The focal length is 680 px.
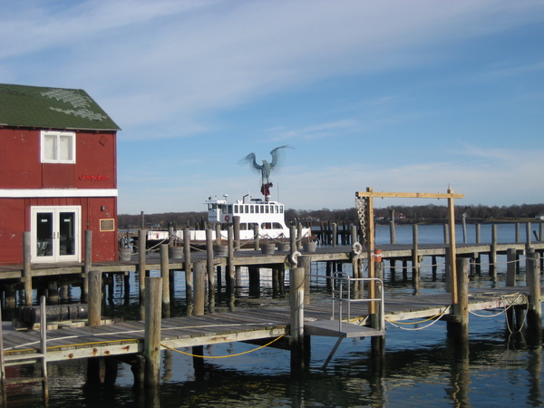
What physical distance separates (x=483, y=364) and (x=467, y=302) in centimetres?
159

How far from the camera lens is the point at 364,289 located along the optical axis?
31.5 m

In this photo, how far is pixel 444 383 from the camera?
14250 mm

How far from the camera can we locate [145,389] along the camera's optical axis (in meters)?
12.6

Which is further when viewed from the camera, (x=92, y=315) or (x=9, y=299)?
(x=9, y=299)

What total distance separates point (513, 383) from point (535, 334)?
14.9ft

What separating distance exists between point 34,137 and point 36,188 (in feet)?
5.93

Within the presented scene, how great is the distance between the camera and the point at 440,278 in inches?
1465

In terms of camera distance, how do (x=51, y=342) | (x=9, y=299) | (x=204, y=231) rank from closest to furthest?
(x=51, y=342)
(x=9, y=299)
(x=204, y=231)

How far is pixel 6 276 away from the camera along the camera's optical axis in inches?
821

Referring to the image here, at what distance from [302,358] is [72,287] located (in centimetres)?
2437

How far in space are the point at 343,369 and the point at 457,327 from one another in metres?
3.33

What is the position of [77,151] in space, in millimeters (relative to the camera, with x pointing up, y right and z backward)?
(1884, -7027, -24625)

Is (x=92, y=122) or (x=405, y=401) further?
(x=92, y=122)

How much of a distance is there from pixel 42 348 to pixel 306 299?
766cm

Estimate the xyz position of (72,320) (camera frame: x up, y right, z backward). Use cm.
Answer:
(-255, -435, -1489)

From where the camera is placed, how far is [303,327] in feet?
46.1

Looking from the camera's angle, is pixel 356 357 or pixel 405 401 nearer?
pixel 405 401

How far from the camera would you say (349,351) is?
672 inches

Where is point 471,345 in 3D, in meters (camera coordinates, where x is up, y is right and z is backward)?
(-3.72, 5.22, -17.88)

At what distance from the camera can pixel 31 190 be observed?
2348 centimetres

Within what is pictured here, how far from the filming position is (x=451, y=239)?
16.3 metres

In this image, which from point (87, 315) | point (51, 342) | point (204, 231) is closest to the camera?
point (51, 342)
